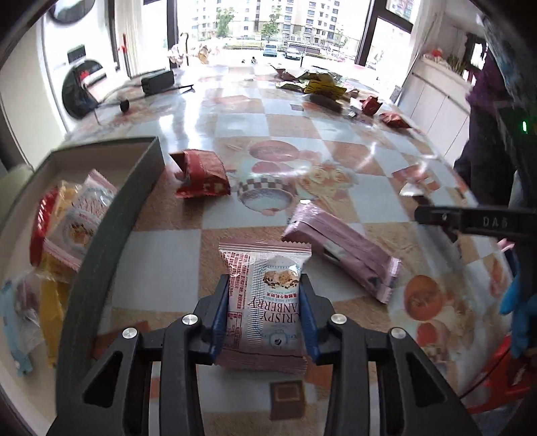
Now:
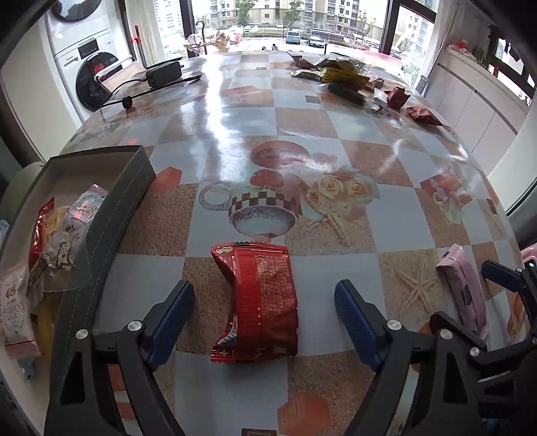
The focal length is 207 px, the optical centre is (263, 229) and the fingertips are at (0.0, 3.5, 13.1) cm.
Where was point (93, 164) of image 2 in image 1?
[99, 157]
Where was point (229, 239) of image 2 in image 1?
[240, 214]
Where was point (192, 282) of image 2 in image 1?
[210, 249]
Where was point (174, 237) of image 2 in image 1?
[189, 215]
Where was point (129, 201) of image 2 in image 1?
[145, 186]
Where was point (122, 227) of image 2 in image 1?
[136, 209]
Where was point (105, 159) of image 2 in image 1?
[113, 152]
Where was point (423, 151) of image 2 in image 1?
[394, 149]
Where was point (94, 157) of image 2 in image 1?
[102, 149]
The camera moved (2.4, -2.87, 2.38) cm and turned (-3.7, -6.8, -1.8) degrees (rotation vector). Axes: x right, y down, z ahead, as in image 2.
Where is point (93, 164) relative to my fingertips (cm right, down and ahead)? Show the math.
Same point in image 1: (99, 157)
Lens distortion: too large to triangulate
Depth ≈ 15.3 cm
Right of the camera ≈ -17.8 cm
Down from the camera ≈ -6.8 cm
Offset = (right, down, depth) − fingertips = (-17.8, -6.8, 15.3) − (0.0, 3.5, 13.1) = (-17.8, -10.3, 2.2) cm
Between the fingers? no
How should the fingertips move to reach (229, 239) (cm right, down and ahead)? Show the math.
Same point in image 1: (240, 214)
Lens distortion: small
Corrected for the turn = (240, 214) rotated by (3.7, 6.8, 1.8) degrees = (265, 200)
Parallax in y = 200 − 239 = -39 px
Pixels from centre = 200 − 229 = -29 px
Depth = (focal length × move down − pixels from centre × move ahead) ÷ parallax = (207 × (-2.87) − (-29) × 2.38) ÷ (-39) = (-594.09 − (-69.02)) ÷ (-39) = -525.07 ÷ (-39) = 13.5 cm
Right of the camera = (x − centre x) × depth ÷ focal length = (229 − 263) × 13.5 ÷ 207 = -2.2 cm
Down from the camera = (y − centre y) × depth ÷ focal length = (239 − 229) × 13.5 ÷ 207 = 0.7 cm
Offset = (right, down, depth) − fingertips = (-2.2, 0.7, 13.5) − (0.0, 3.5, 13.1) = (-2.2, -2.8, 0.4) cm
Between the fingers? no
